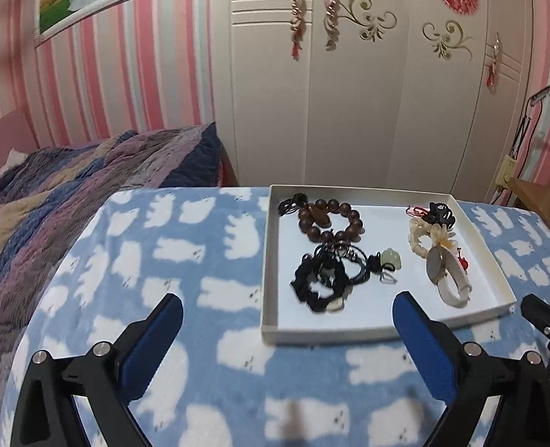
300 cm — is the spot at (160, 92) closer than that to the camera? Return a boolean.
True
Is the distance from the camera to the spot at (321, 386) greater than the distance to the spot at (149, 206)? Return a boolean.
False
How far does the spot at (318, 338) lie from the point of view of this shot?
Looks like 22.6 cm.
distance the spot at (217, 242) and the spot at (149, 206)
roughly 16.1 cm
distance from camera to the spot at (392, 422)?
About 16.6 cm.
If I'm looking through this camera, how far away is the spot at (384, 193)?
The spot at (384, 193) sits about 39.6 cm away.
